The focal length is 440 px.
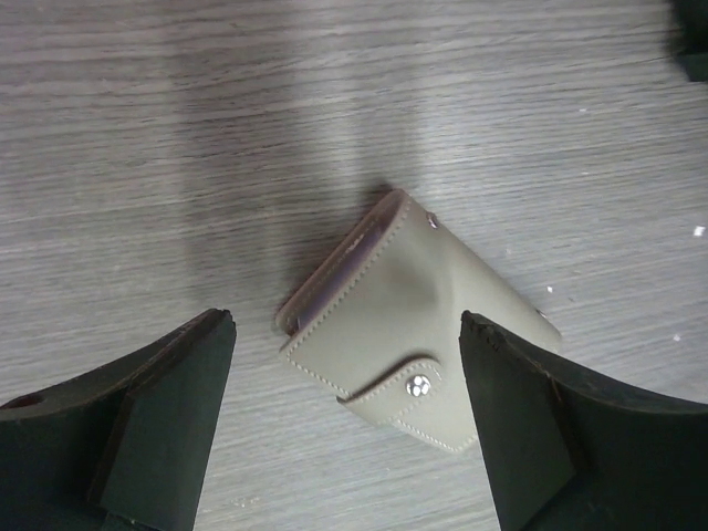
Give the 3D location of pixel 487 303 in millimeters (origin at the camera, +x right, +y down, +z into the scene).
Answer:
(54, 15, 178)

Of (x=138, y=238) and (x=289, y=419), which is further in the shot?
(x=289, y=419)

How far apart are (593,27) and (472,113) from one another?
5.4 centimetres

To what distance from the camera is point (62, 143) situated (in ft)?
0.439

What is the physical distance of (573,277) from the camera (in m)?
0.200

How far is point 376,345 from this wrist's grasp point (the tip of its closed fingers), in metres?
0.024

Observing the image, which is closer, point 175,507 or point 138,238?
point 175,507

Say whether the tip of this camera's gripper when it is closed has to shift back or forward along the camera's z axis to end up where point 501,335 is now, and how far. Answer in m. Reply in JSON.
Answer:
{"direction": "back", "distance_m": 0.036}

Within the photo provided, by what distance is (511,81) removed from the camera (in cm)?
15.8

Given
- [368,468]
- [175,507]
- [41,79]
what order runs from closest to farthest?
[175,507], [41,79], [368,468]

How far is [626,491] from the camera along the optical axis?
0.205ft

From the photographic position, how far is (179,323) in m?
0.165

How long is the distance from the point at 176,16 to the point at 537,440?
0.485 feet

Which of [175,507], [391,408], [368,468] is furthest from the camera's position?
[368,468]

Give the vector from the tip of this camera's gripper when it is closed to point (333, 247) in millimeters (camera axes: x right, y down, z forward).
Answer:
(-5, -26, 18)

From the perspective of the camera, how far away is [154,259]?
0.154m

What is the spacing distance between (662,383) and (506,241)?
0.485ft

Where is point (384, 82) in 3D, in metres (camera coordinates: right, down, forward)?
(0.010, -0.064, 0.148)

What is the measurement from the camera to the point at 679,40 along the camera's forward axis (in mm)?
166

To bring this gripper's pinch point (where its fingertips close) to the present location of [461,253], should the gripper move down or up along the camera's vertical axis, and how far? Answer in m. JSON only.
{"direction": "up", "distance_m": 0.024}

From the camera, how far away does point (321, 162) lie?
0.154 meters

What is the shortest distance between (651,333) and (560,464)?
0.190 m

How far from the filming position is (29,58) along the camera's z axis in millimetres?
124

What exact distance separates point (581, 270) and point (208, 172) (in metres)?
0.167

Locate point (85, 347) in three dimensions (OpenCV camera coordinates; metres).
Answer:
(-0.101, 0.030, 0.161)

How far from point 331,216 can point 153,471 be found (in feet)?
0.334
